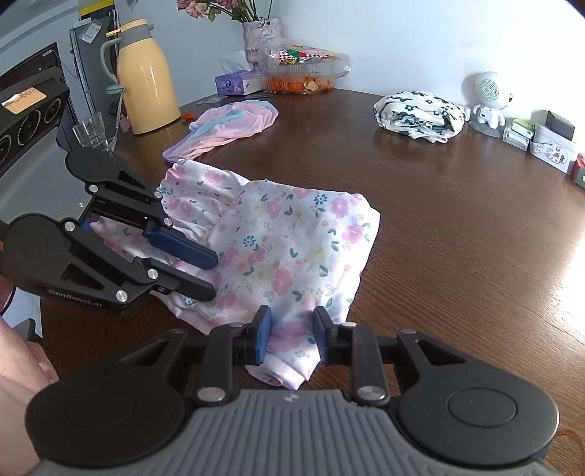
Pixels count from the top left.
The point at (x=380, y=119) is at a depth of 16.3 in.
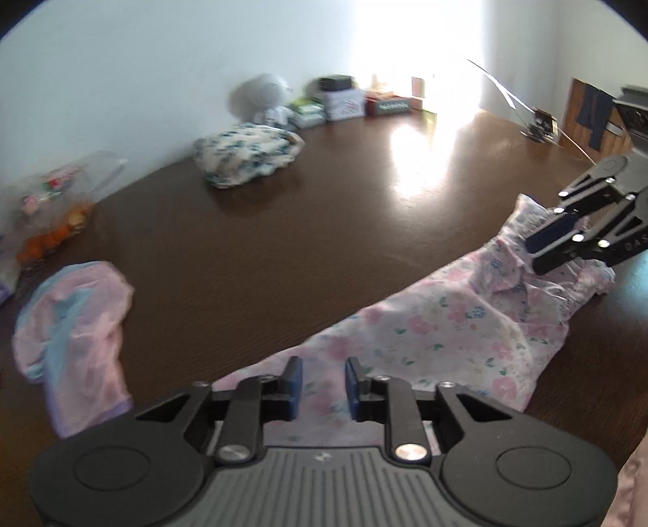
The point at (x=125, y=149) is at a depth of 18.9 in.
